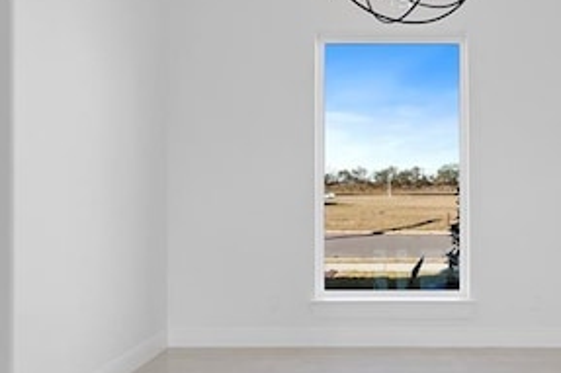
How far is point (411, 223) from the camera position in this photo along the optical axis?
588cm

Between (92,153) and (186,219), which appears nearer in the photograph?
(92,153)

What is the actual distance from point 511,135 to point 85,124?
289cm

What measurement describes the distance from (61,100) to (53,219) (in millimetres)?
576

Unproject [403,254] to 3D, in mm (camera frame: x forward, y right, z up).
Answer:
(5884, 924, -513)

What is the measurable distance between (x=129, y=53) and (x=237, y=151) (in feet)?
3.58

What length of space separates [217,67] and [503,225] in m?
2.32

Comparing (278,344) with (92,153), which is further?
(278,344)

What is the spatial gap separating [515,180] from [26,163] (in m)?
3.32

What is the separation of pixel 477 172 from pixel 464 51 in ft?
2.91

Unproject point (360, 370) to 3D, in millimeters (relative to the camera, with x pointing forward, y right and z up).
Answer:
(4849, 495, -1126)

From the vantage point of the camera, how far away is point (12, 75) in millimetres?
3468

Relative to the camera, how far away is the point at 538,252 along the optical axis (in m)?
5.44

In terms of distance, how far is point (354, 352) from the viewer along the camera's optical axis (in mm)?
5423

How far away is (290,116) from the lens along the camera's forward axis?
5690 mm

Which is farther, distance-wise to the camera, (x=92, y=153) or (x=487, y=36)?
(x=487, y=36)

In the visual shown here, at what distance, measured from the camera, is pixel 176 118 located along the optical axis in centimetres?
580

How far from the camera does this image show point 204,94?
18.9ft

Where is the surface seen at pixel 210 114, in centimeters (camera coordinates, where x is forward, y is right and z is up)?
(577, -49, 51)

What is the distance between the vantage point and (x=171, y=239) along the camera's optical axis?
5.79 m

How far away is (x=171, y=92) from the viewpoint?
5809mm
